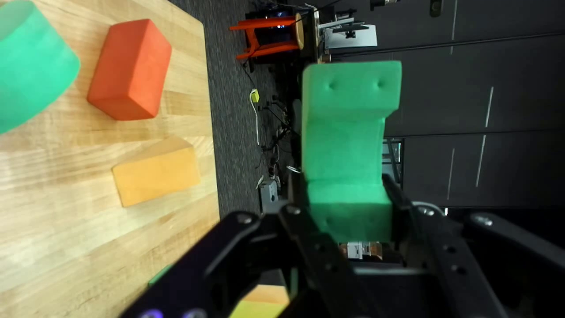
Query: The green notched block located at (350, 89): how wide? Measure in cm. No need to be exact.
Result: 4 centimetres.
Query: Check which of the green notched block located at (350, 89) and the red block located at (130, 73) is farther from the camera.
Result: The red block.
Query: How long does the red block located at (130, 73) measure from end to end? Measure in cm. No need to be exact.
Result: 8 centimetres.
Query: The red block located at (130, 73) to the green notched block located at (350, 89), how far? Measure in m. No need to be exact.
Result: 0.18 metres.
